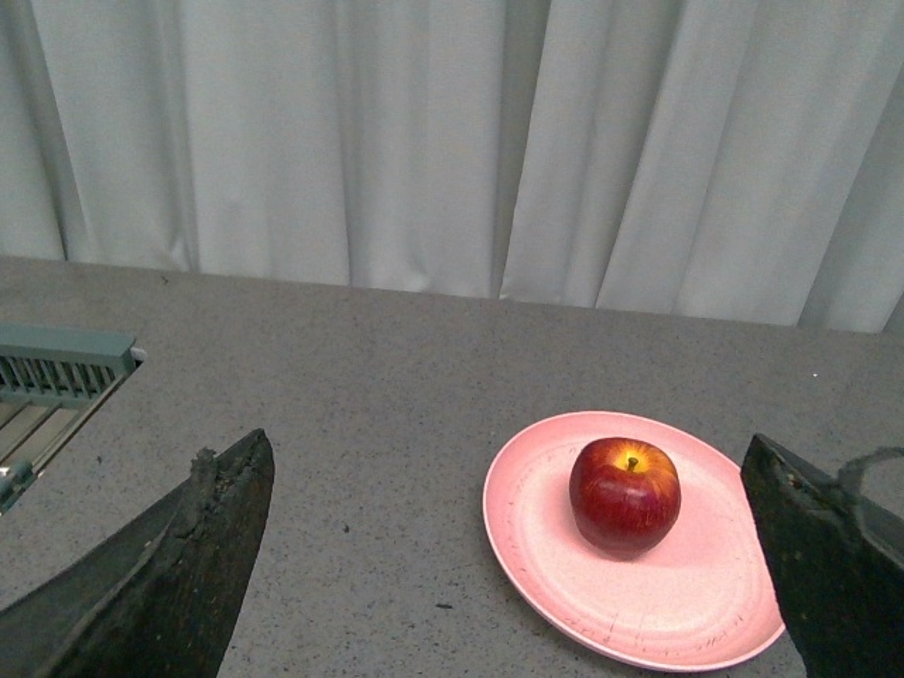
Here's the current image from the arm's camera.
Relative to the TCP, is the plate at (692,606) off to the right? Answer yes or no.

yes

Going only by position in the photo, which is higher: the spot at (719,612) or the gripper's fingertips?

the gripper's fingertips

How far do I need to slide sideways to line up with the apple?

4.2 in right

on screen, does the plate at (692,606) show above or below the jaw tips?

below

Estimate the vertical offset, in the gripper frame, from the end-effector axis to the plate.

10.8 in down

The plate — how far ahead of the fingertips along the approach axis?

6.4 in

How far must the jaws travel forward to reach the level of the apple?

8.1 in

